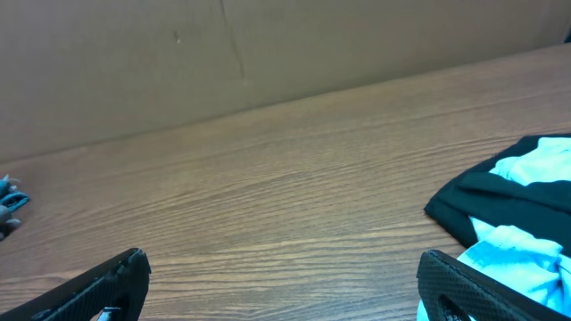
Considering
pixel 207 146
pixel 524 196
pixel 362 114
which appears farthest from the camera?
pixel 207 146

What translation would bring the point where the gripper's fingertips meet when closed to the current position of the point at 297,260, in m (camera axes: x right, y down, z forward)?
(0.015, 0.068, 0.198)

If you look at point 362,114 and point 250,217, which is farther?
point 362,114

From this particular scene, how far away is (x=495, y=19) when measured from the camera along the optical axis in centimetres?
54.5

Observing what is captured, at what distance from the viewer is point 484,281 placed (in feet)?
0.226

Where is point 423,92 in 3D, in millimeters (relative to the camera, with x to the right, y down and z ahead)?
(253, -121, 520)

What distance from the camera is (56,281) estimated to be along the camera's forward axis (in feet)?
1.144

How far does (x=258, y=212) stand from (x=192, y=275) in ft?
0.340

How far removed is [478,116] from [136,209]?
1.725 ft

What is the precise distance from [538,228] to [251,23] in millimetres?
502

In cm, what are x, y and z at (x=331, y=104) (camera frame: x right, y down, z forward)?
(9.4, -10.6, 56.4)

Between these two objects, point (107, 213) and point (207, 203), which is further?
point (107, 213)

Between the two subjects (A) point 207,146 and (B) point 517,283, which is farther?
(A) point 207,146

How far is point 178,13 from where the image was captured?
0.515 metres

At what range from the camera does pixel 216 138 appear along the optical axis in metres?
0.564

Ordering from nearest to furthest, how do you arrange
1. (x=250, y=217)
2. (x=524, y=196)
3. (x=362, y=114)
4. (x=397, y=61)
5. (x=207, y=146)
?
(x=524, y=196) → (x=250, y=217) → (x=362, y=114) → (x=207, y=146) → (x=397, y=61)

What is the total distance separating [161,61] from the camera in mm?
569

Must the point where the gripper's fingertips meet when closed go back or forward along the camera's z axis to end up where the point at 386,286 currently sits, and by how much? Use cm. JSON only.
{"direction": "forward", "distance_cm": 15.6}

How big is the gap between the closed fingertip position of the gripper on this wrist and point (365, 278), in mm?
197

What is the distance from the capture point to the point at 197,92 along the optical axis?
61.1 centimetres

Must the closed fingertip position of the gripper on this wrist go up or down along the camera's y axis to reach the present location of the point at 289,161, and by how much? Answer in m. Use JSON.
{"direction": "up", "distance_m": 0.031}

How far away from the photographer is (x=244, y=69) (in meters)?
0.583

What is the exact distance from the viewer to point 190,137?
0.591 m

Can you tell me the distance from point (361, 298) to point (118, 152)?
22.77 inches

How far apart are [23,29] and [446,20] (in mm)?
788

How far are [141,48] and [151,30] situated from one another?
43 millimetres

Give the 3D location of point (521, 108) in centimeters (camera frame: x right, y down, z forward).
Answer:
(34.3, -7.3, 41.2)
